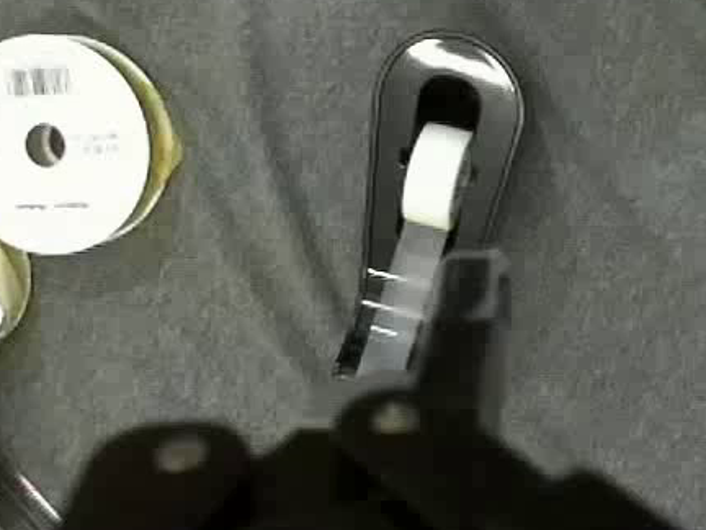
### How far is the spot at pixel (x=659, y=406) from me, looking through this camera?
Estimated at 53.8cm.

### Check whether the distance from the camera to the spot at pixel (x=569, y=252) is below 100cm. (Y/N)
Y

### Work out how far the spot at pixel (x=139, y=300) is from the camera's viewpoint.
Around 60.3cm.

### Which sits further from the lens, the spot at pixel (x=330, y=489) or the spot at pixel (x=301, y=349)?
I'd go with the spot at pixel (x=301, y=349).

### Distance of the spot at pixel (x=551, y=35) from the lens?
Depth: 51.7cm.

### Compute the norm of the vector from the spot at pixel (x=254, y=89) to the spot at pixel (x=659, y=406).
Just about 23.5cm.

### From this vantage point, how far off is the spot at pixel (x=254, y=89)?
Maybe 56.6cm.

